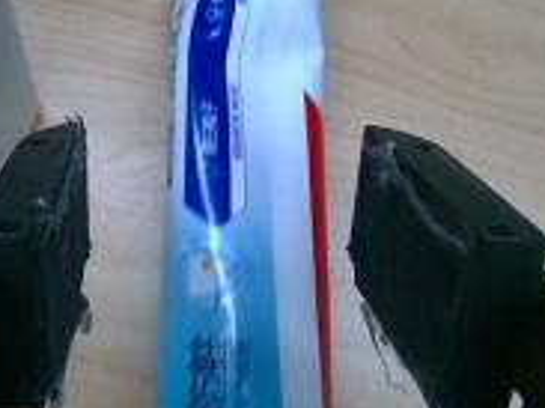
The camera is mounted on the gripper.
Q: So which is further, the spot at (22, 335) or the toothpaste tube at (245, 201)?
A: the toothpaste tube at (245, 201)
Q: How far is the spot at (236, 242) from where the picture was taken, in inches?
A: 5.6 in
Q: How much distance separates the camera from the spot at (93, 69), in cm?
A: 20.1 cm
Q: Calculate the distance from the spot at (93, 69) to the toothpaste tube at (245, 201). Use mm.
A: 85 mm
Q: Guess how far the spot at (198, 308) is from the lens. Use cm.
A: 13.7 cm
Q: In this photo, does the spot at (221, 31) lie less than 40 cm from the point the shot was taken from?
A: yes
